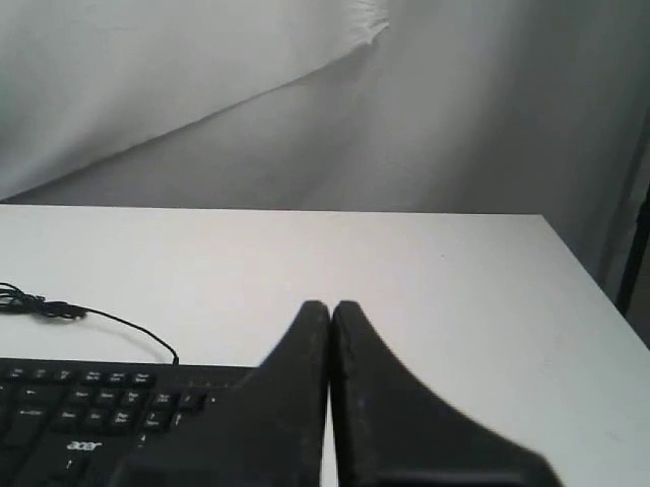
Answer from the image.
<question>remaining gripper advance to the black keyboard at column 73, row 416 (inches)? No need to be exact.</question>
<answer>Something like 8 inches.</answer>
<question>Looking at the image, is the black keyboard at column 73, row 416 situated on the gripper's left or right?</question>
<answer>Easy: left.</answer>
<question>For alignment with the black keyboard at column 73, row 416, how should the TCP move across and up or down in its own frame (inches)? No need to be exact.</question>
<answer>You'd move 7 inches to the left and 7 inches down.</answer>
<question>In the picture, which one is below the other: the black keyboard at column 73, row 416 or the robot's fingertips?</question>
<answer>The black keyboard at column 73, row 416 appears below the robot's fingertips in the picture.</answer>
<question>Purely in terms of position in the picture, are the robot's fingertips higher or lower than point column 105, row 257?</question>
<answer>In the picture, the robot's fingertips appear lower than point column 105, row 257.</answer>
